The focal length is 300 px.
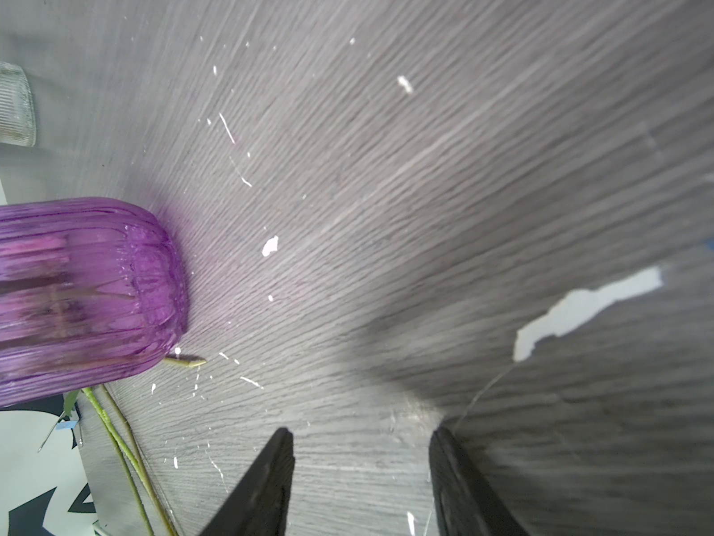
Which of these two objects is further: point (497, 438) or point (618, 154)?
point (497, 438)

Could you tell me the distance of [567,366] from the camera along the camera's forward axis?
7.0 cm

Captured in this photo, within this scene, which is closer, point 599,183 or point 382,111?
point 599,183

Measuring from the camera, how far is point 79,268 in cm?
15.2

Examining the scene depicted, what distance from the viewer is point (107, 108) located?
0.746 ft

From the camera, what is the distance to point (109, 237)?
159mm

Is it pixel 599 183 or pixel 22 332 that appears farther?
pixel 22 332

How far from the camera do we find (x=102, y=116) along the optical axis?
0.236 m

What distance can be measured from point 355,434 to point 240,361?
79 millimetres

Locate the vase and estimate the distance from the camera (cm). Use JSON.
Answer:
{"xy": [60, 298], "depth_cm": 14.7}

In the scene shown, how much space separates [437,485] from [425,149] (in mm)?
90

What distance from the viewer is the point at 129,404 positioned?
1.030 feet

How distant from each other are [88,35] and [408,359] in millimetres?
315

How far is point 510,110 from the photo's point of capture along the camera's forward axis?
0.070 m

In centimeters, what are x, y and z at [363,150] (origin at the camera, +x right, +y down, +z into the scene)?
(0.2, -3.5, 9.7)

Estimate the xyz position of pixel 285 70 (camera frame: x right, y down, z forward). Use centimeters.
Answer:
(-2.7, -6.9, 11.3)

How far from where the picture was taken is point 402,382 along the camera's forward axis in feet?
0.330

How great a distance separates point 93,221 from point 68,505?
2.489 feet
